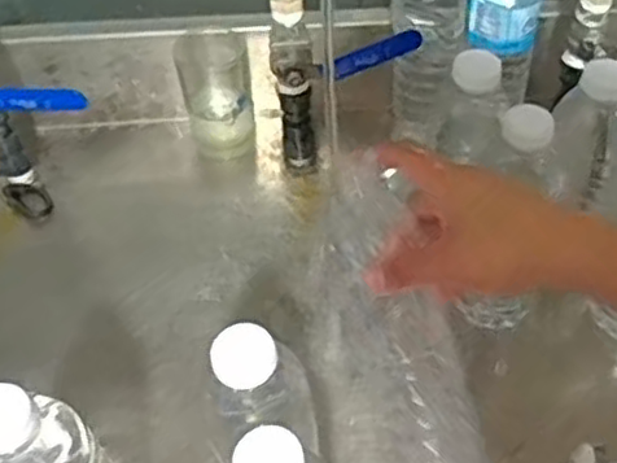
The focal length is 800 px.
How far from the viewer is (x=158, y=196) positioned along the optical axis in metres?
0.753

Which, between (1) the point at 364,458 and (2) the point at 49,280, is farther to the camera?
(2) the point at 49,280

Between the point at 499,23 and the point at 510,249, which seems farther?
the point at 499,23

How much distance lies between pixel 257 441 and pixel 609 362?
349 millimetres

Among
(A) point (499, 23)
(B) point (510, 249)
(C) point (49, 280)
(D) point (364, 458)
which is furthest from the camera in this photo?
(C) point (49, 280)

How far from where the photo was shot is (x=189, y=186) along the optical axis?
0.757m

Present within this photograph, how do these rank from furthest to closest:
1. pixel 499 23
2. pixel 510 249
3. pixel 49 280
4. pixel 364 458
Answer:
pixel 49 280
pixel 499 23
pixel 364 458
pixel 510 249

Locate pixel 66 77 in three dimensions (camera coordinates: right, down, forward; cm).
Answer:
(-21.7, -14.0, 76.1)

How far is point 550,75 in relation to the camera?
2.432 ft

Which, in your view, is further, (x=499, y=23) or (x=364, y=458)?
(x=499, y=23)

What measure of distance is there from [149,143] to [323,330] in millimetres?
276

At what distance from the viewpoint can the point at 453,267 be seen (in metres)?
0.404

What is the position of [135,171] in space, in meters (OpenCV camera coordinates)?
(-0.158, -0.055, 0.765)

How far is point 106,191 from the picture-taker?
752 mm

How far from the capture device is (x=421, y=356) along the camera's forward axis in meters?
0.497

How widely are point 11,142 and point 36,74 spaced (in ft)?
0.239

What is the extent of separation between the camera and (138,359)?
623 millimetres

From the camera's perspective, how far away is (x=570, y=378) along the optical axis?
592 mm

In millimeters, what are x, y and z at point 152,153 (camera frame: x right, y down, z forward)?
(-144, -73, 776)

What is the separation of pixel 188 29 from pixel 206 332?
27.9 cm

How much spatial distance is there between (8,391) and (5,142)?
38.0 cm

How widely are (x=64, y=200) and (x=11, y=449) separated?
1.283 feet

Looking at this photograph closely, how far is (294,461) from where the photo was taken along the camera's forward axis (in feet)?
1.171
